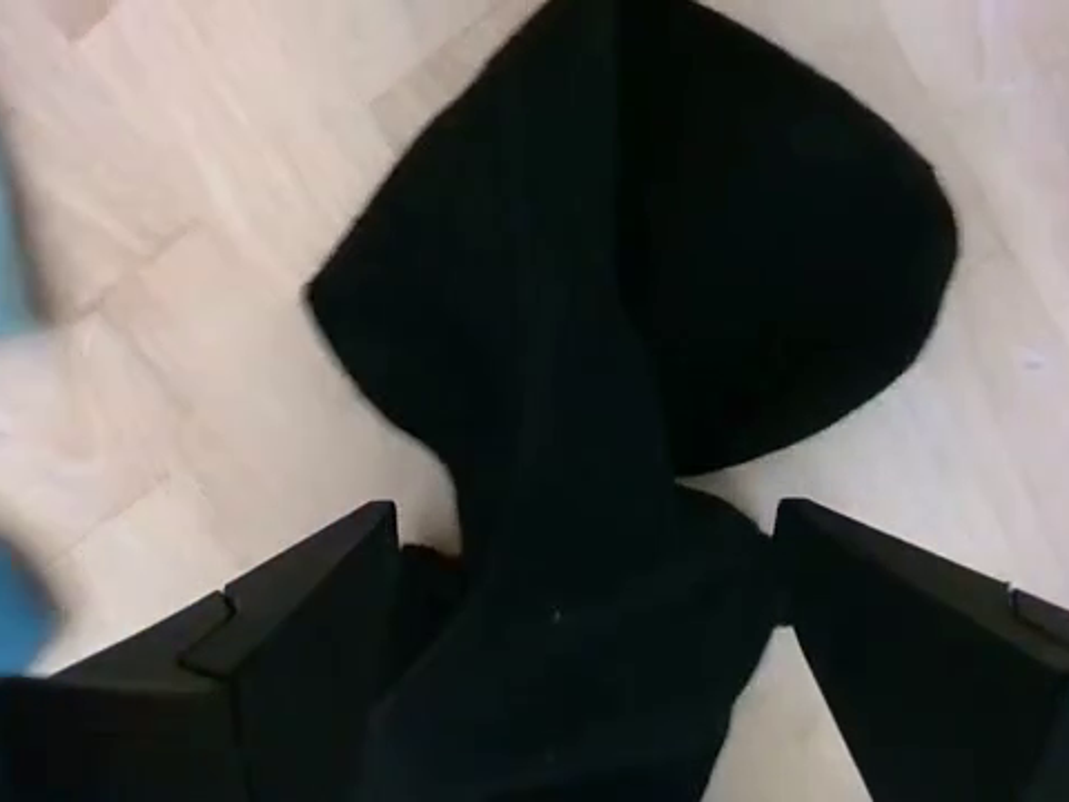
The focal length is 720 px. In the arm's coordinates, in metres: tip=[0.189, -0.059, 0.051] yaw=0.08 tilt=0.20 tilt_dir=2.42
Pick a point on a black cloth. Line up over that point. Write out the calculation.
Black cloth: pixel (655, 335)
Spot straight below the gripper: (593, 443)
Error right in the image: about 0.013 m
Error up in the image: about 0.023 m
Image right, in the arm's axes = (cos(yaw), sin(yaw)) = (cos(0.08), sin(0.08)) = (0.997, 0.080)
Image up, in the arm's axes = (-sin(yaw), cos(yaw)) = (-0.080, 0.997)
Move = error right * image right + error up * image up = 0.013 * (0.997, 0.080) + 0.023 * (-0.080, 0.997) = (0.011, 0.024) m
Target = tip + move = (0.189, -0.059) + (0.011, 0.024) = (0.200, -0.035) m
Distance to move = sqrt(0.011^2 + 0.024^2) = 0.026 m
Lined up already (within 0.02 m)? 0.026 >= 0.02, so no
